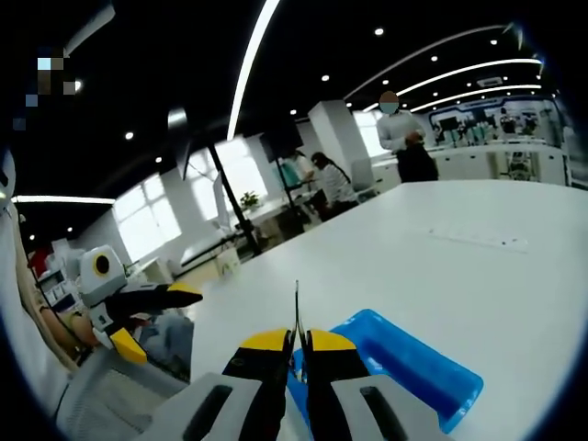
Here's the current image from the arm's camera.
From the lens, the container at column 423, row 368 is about 12 centimetres away.
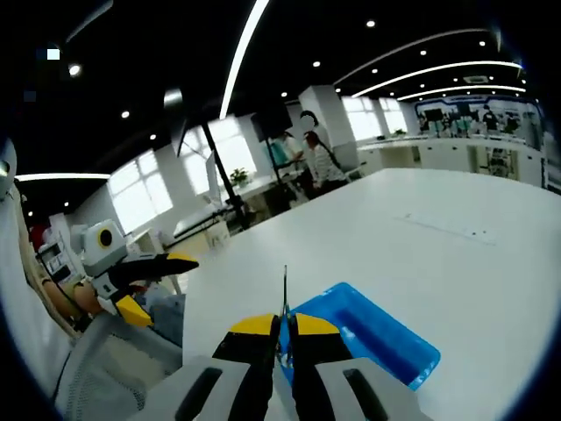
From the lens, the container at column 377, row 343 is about 17 centimetres away.
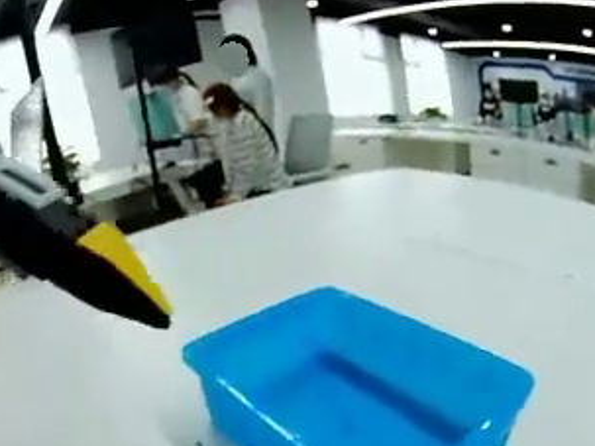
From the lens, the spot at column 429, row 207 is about 75 centimetres away.
